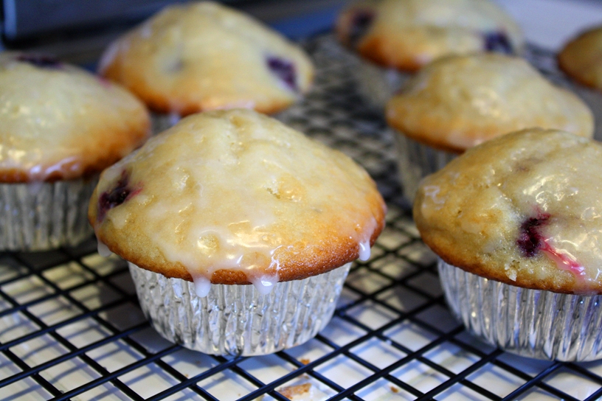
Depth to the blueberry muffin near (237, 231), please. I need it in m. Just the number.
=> 0.269
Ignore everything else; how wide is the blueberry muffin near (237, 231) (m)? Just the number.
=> 0.079
